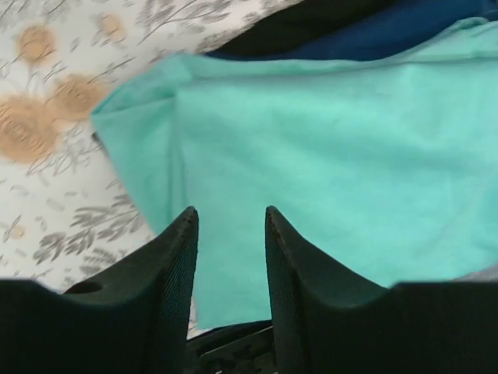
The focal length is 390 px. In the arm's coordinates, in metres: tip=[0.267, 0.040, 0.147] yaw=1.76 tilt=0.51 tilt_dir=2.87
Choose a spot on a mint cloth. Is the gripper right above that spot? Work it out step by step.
Mint cloth: pixel (407, 161)
Where the gripper would land: (201, 147)
Offset right in the image ≈ 0.125 m
Offset up in the image ≈ -0.017 m
Image right, in the arm's axes = (cos(yaw), sin(yaw)) = (cos(1.76), sin(1.76)) = (-0.188, 0.982)
Image up, in the arm's axes = (-sin(yaw), cos(yaw)) = (-0.982, -0.188)
Move = offset right × image right + offset up × image up = 0.125 × (-0.188, 0.982) + (-0.017) × (-0.982, -0.188) = (-0.007, 0.126) m
Target = tip + move = (0.267, 0.040) + (-0.007, 0.126) = (0.260, 0.166) m
Distance to move = √((-0.007)² + 0.126²) = 0.126 m
Lined up (within 0.02 m)? 0.126 ≥ 0.02, so no
